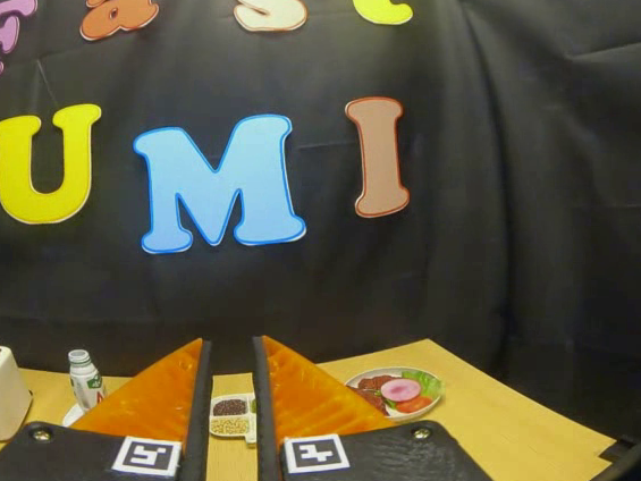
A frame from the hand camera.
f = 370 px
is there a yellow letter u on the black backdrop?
yes, on the left side

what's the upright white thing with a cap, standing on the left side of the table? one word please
bottle

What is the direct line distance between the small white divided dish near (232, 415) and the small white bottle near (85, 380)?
Approximately 295 mm

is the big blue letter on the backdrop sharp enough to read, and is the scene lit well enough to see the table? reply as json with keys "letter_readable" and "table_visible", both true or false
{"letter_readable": true, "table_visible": true}

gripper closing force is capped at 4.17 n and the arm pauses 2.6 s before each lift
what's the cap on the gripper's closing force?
the closing force is capped at 4.17 n.

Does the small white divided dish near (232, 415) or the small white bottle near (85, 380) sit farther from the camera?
The small white divided dish

